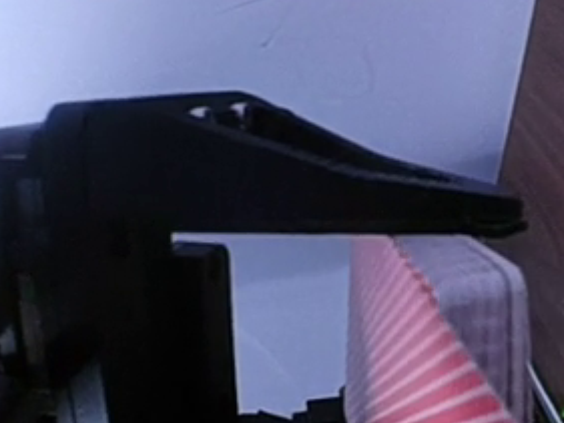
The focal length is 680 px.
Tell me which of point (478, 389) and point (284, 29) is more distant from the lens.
That's point (284, 29).
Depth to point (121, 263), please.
I'd estimate 5.1 in.
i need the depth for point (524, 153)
Estimated at 17.3 in.
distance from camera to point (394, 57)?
It's 19.5 in away.
